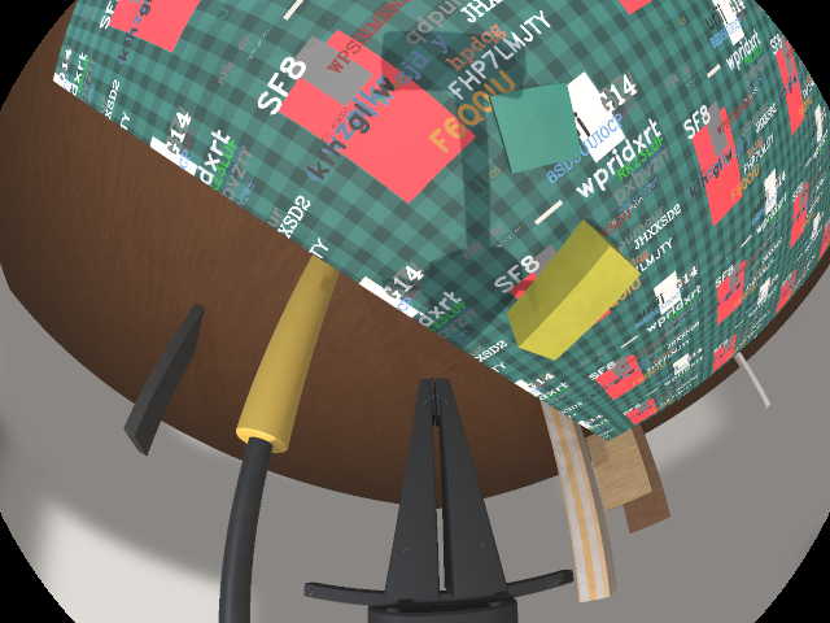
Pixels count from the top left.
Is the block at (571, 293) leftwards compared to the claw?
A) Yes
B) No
B)

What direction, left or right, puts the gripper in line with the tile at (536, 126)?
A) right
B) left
A)

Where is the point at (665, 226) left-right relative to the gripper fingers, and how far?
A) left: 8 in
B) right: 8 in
B)

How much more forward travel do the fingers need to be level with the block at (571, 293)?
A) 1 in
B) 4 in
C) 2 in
C)

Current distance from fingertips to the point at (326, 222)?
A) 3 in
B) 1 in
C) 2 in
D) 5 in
D)

